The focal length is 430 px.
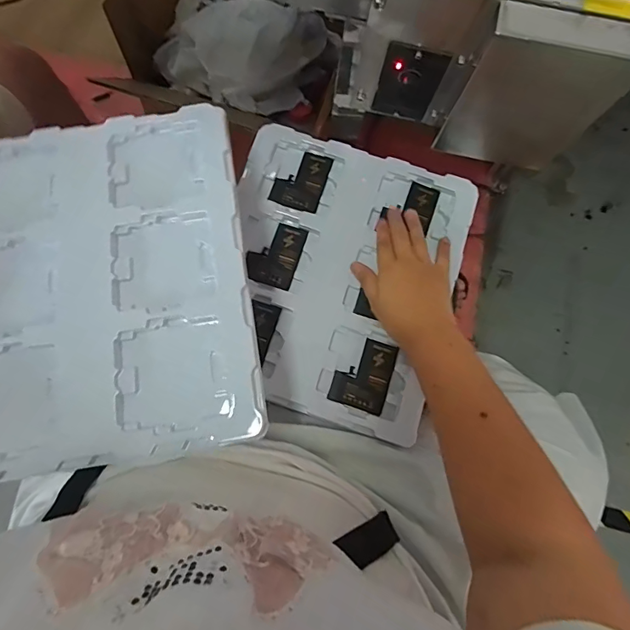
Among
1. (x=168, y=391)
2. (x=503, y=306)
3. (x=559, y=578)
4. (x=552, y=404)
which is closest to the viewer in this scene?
(x=559, y=578)

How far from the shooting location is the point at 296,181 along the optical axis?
1.708 feet

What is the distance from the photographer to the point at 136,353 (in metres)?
0.362

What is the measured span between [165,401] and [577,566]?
0.289 metres

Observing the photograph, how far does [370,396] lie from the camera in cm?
48.7

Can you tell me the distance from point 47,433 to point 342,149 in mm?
424

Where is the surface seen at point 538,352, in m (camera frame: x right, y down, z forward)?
(0.535, 0.086, 1.082)

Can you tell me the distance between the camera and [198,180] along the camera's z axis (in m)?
0.401

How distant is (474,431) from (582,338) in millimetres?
908

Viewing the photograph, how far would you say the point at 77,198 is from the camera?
0.391 metres

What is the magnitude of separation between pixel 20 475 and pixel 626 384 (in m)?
1.185

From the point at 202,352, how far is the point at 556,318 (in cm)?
99.1

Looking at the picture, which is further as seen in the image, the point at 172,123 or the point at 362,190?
the point at 362,190

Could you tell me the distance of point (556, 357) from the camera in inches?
42.69

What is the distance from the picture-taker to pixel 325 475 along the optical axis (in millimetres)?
380

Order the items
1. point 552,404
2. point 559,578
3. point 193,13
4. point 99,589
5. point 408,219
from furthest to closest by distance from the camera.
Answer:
point 193,13
point 552,404
point 408,219
point 559,578
point 99,589

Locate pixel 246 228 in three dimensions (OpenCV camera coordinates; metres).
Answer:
(-0.082, -0.104, 0.506)

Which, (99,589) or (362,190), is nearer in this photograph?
(99,589)

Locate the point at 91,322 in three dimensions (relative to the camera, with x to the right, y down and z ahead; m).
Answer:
(-0.190, 0.005, 0.360)

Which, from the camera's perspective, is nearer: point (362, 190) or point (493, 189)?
point (362, 190)

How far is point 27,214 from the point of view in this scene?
1.273 feet

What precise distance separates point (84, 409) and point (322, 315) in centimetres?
25.3

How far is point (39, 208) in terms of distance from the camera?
1.272 ft
